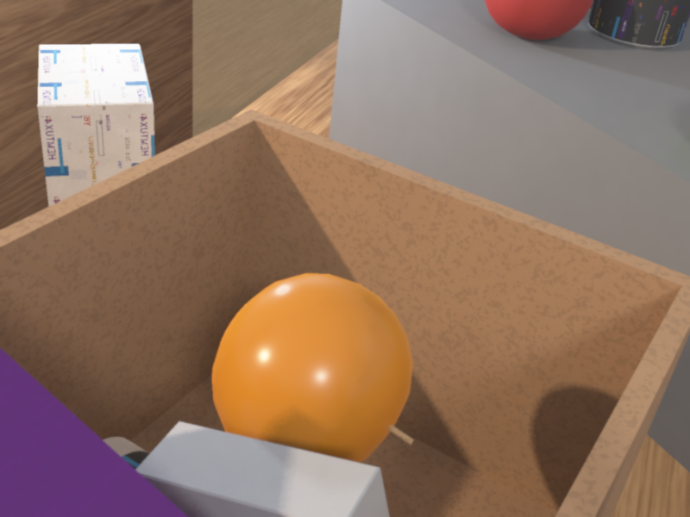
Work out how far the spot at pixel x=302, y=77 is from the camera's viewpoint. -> That's 38.2 inches.
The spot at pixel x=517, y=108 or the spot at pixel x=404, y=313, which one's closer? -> The spot at pixel x=404, y=313 is in front.
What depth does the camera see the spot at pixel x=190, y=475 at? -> Close to 10.9 inches.
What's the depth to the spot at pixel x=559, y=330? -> That's 16.6 inches.
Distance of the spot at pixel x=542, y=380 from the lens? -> It's roughly 17.3 inches from the lens.
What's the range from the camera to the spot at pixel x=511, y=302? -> Its depth is about 16.9 inches.
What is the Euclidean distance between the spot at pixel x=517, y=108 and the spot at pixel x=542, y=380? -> Just about 8.5 inches.
